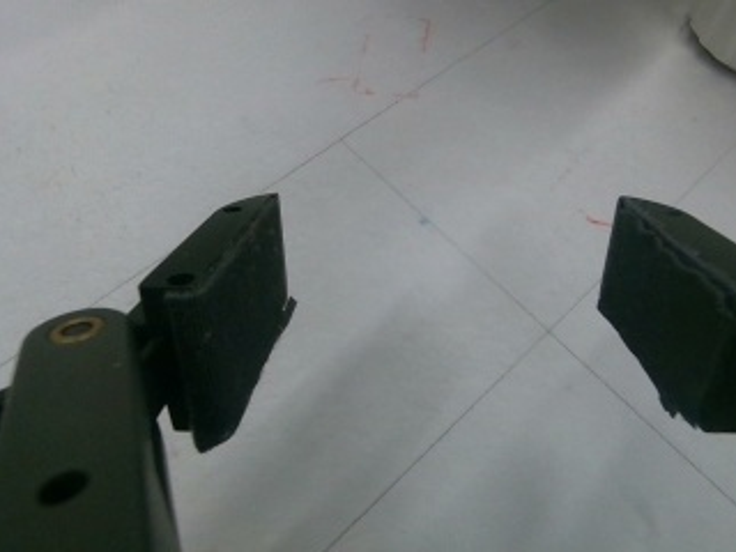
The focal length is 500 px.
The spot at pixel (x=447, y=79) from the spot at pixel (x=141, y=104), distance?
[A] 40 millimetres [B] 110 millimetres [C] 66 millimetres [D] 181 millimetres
B

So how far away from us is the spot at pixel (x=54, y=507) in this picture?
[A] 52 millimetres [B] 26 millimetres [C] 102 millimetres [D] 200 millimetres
A

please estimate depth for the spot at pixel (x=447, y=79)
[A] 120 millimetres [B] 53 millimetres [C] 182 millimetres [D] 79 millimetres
C

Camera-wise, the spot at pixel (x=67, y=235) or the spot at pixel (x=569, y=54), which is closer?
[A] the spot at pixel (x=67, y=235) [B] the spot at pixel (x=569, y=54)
A

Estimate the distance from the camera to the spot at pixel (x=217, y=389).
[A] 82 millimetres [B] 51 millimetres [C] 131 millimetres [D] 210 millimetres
A

